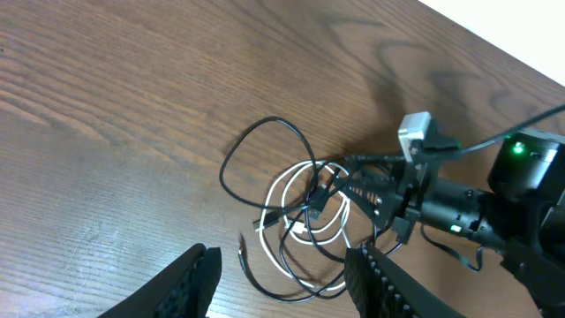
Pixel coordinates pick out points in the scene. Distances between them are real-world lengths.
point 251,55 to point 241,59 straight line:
0.6 inches
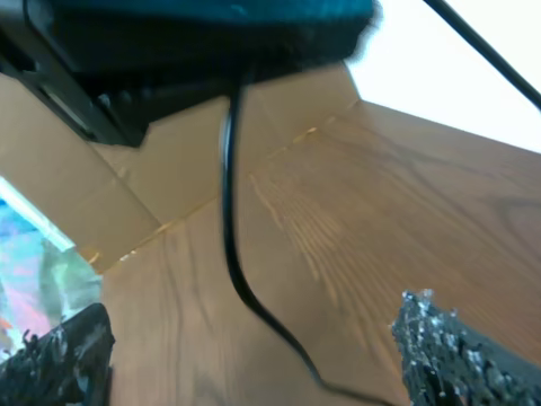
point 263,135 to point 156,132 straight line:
10.1 inches
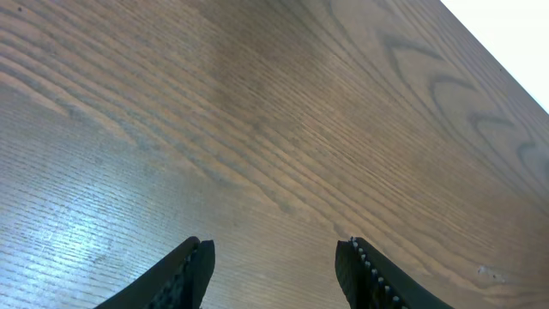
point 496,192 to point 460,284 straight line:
6.5 inches
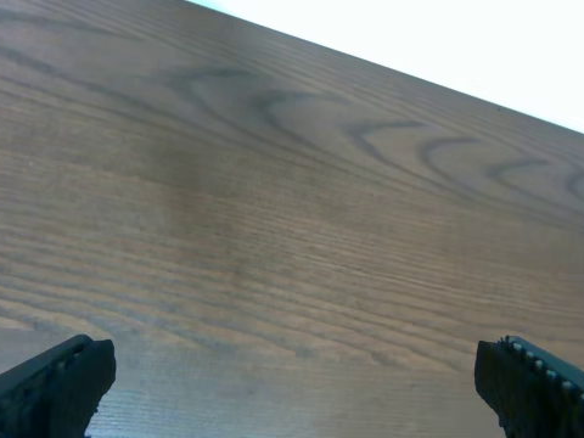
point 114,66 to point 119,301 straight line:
8.9 inches
